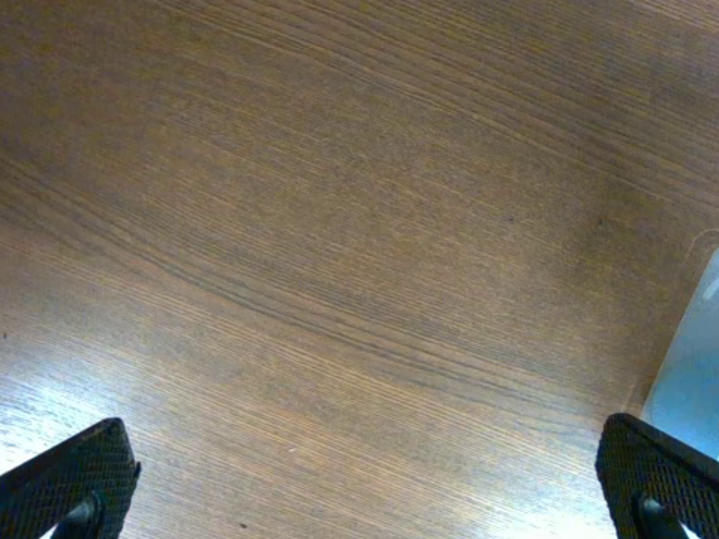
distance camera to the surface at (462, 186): 0.306 m.
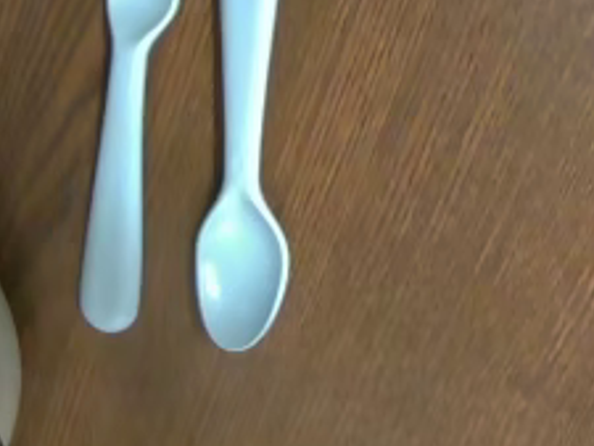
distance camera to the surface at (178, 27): 0.299 m.
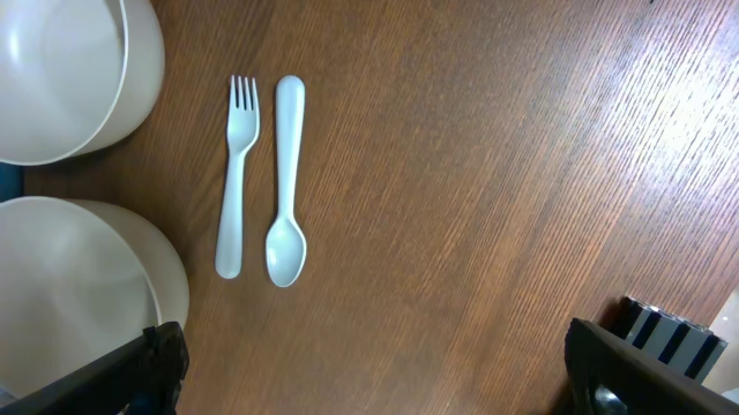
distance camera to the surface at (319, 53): 0.277 m.
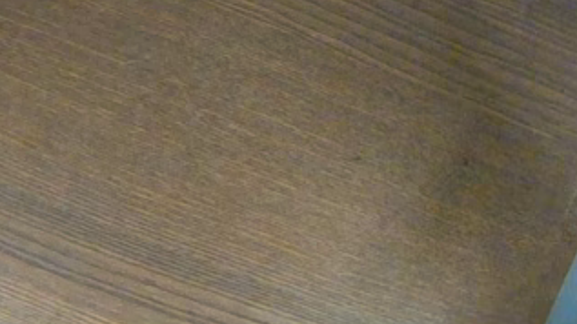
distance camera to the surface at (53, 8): 0.301 m.
